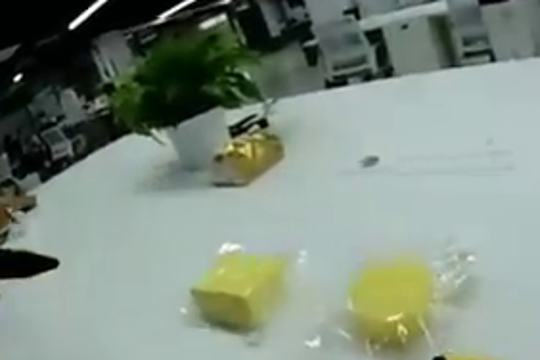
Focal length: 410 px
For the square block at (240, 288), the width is 8.7 cm.
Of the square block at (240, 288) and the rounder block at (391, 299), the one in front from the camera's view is the rounder block.
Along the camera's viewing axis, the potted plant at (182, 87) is 88.4 cm out.
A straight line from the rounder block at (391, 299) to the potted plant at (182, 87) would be 70.0 cm long.
